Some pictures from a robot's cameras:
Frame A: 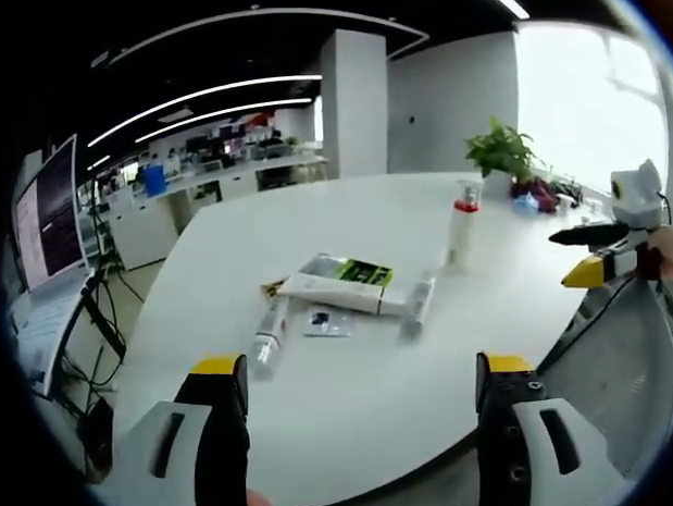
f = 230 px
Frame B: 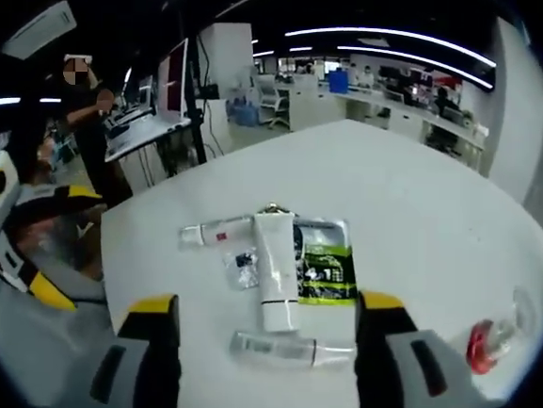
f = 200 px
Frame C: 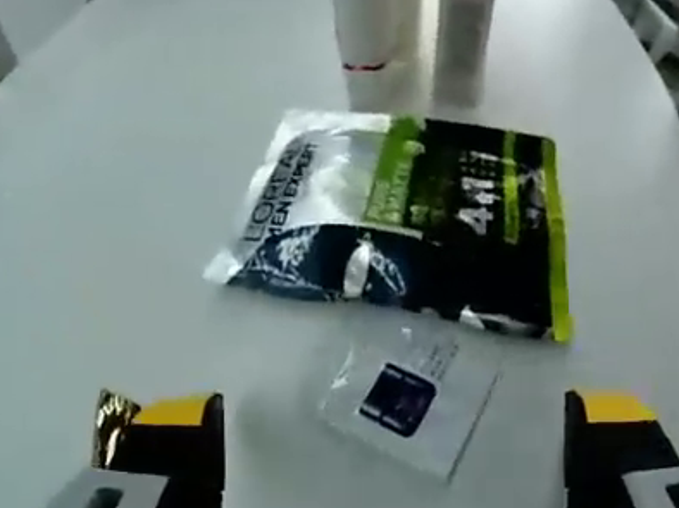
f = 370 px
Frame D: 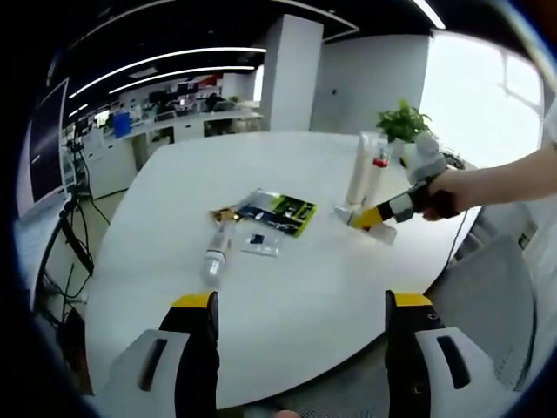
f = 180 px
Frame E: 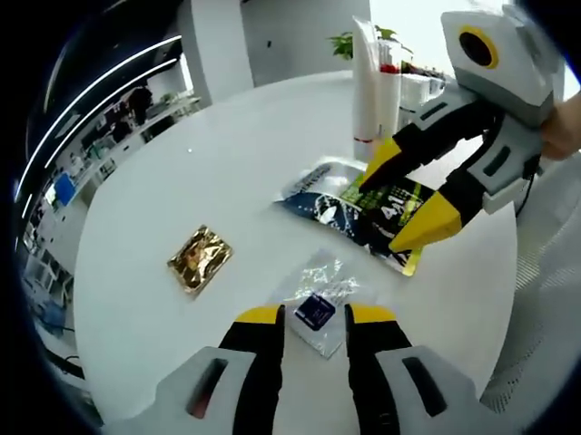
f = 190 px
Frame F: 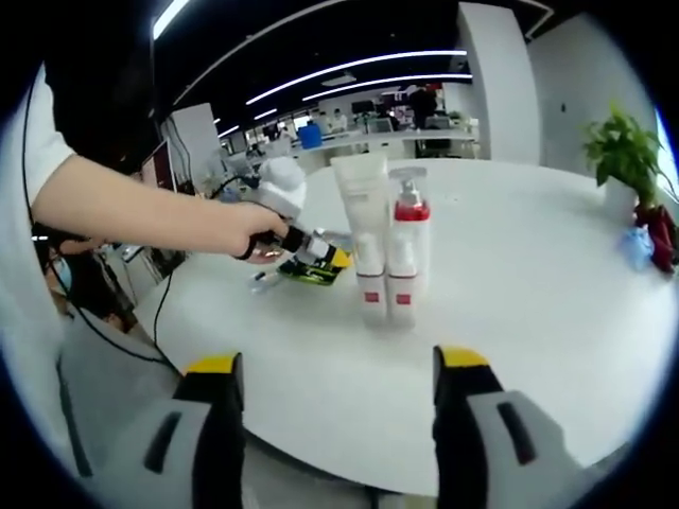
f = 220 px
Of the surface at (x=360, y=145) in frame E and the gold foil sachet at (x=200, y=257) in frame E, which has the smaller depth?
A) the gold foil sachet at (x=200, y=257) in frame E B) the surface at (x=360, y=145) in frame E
A) the gold foil sachet at (x=200, y=257) in frame E
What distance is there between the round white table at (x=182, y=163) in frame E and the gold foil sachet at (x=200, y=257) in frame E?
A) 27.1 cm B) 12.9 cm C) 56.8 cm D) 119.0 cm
A) 27.1 cm
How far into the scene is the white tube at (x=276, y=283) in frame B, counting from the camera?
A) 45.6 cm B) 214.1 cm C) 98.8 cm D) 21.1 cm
D) 21.1 cm
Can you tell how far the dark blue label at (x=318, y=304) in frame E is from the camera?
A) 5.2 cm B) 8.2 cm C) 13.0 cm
C) 13.0 cm
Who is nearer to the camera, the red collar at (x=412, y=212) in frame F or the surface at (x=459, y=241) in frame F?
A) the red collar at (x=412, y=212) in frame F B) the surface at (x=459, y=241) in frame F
A) the red collar at (x=412, y=212) in frame F
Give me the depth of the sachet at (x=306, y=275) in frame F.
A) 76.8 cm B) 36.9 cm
B) 36.9 cm
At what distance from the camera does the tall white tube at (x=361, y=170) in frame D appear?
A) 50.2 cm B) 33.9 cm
B) 33.9 cm
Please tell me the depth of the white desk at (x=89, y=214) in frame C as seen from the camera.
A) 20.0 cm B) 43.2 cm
A) 20.0 cm
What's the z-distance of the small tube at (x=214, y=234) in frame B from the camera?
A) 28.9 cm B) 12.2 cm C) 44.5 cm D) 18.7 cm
A) 28.9 cm
